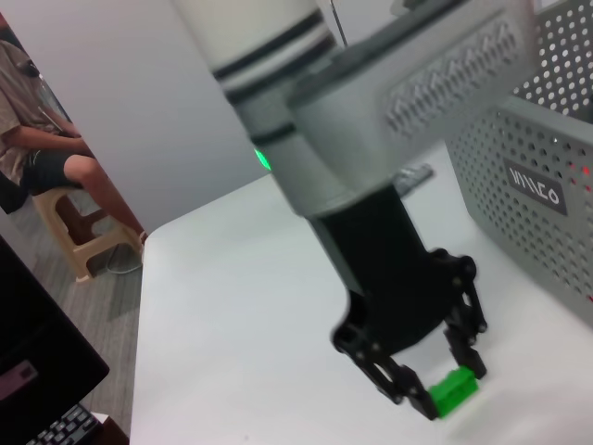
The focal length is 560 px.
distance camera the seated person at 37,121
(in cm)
~219.3 cm.

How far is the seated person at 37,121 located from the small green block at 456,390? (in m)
~2.232 m.

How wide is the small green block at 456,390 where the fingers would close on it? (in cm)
~1.7 cm.

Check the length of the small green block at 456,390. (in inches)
~1.1 in.

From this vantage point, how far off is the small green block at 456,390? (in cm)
~32.1 cm.

